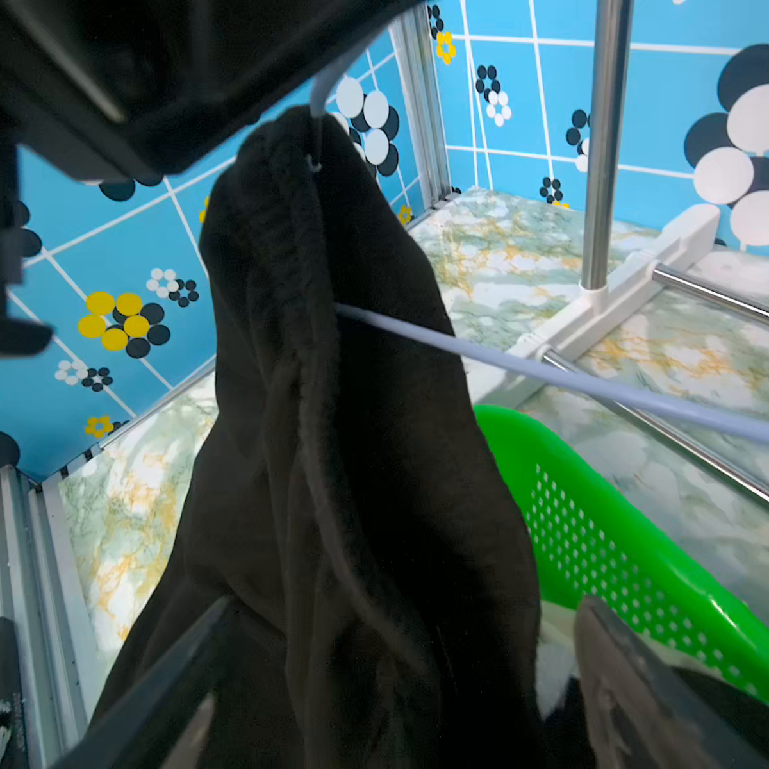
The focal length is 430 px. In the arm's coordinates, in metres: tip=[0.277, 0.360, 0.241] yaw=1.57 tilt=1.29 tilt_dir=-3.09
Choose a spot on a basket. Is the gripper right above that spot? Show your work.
Basket: pixel (604, 554)
Spot straight below the gripper: below the image
Offset right in the image ≈ 0.088 m
Offset up in the image ≈ 0.077 m
Image right, in the arm's axes = (cos(yaw), sin(yaw)) = (cos(1.57), sin(1.57)) = (0.001, 1.000)
Image up, in the arm's axes = (-sin(yaw), cos(yaw)) = (-1.000, 0.001)
Move = offset right · image right + offset up · image up = 0.088 · (0.001, 1.000) + 0.077 · (-1.000, 0.001) = (-0.077, 0.088) m
Goal = tip + move = (0.277, 0.360) + (-0.077, 0.088) = (0.200, 0.448) m
Distance to move = √((-0.077)² + 0.088²) = 0.117 m
Lined up (within 0.02 m)? 0.117 ≥ 0.02, so no
